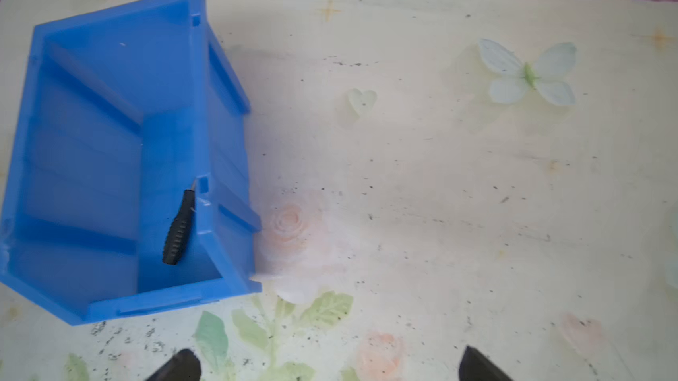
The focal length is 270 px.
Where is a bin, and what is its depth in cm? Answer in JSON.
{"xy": [85, 144], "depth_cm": 24.3}
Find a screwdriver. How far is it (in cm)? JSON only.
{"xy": [177, 231], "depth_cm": 26.9}
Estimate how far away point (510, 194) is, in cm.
26.7
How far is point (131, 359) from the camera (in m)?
0.262
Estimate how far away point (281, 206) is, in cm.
28.6
